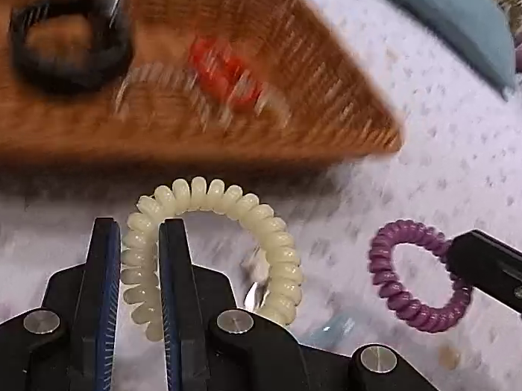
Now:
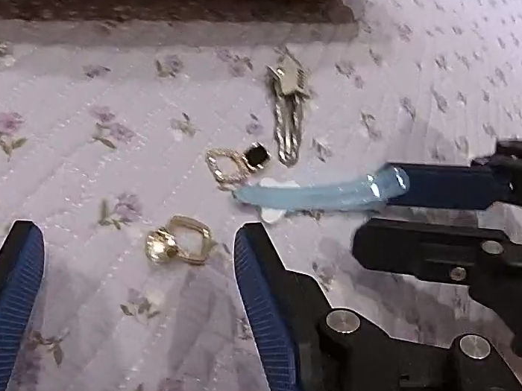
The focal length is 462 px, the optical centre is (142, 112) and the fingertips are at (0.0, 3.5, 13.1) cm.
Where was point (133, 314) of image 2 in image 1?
out of view
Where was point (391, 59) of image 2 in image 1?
[368, 231]
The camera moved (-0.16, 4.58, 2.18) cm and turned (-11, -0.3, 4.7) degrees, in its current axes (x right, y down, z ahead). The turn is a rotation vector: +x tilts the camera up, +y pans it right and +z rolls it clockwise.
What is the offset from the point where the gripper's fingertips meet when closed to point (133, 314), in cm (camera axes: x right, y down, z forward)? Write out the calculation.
Same point in image 1: out of view, so can't triangulate
Depth ~ 12.4 cm
Right of the camera ~ -0.3 cm
Down from the camera ~ 5.8 cm
Offset = (right, down, depth) - fingertips = (-0.3, 5.8, 12.4) - (0.0, 3.5, 13.1) = (-0.3, 2.3, -0.7) cm
Is that point where the fingertips would close? no
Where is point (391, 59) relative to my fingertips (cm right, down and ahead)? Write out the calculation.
Same point in image 1: (368, 231)
Lens distortion: too large to triangulate
Depth ~ 25.4 cm
Right of the camera ~ 15.4 cm
Down from the camera ~ -3.3 cm
Offset = (right, down, depth) - fingertips = (15.4, -3.3, 25.4) - (0.0, 3.5, 13.1) = (15.4, -6.8, 12.3) cm
Is that point where the fingertips would close? no
